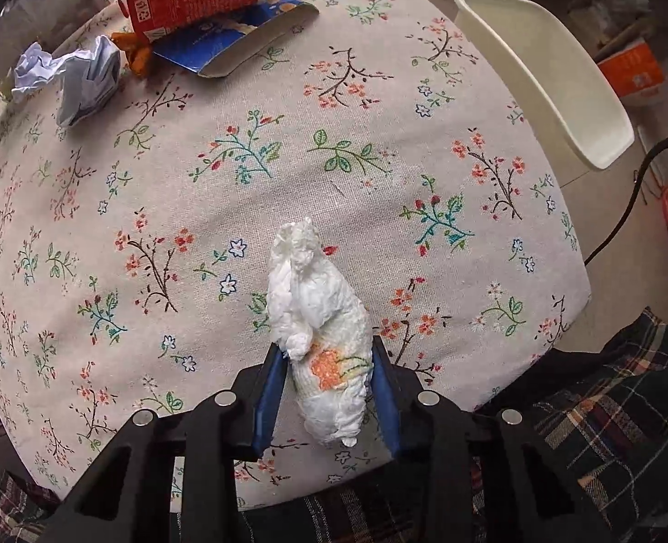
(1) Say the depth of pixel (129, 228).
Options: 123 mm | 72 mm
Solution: 123 mm
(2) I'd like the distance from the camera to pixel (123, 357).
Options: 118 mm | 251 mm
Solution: 118 mm
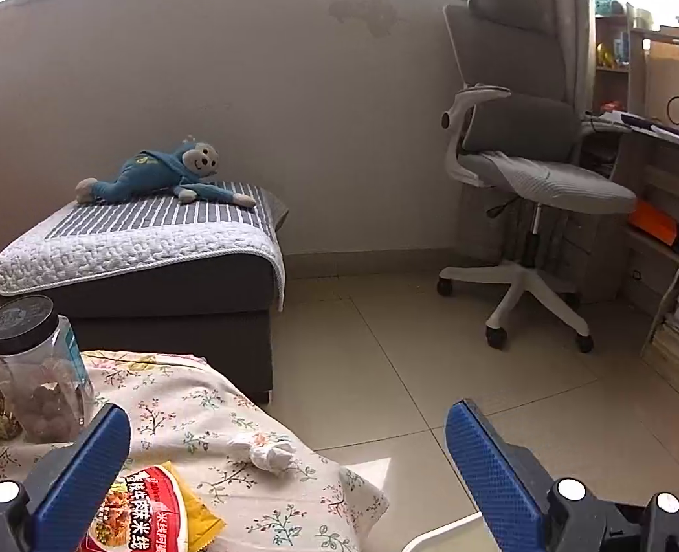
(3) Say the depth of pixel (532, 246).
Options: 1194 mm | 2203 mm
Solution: 1194 mm
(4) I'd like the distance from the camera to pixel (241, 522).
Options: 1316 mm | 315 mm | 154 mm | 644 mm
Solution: 315 mm
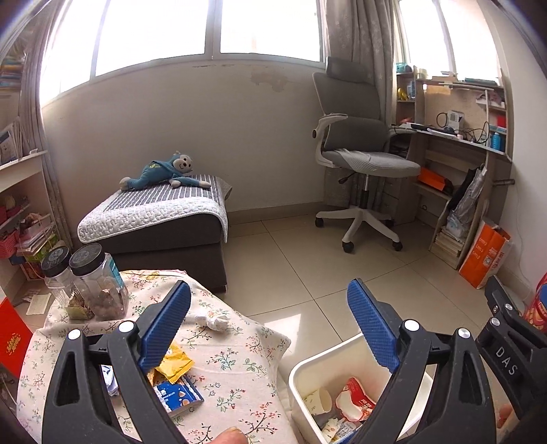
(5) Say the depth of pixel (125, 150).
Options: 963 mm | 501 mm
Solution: 963 mm
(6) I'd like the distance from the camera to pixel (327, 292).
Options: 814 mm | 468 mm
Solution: 814 mm
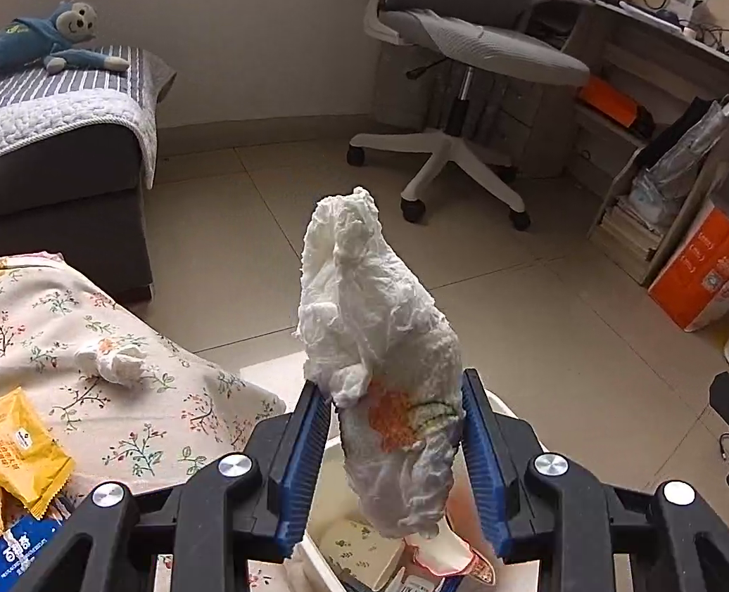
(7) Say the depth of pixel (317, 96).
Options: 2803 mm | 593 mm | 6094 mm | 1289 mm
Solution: 1289 mm
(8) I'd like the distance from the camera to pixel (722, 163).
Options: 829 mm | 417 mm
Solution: 829 mm
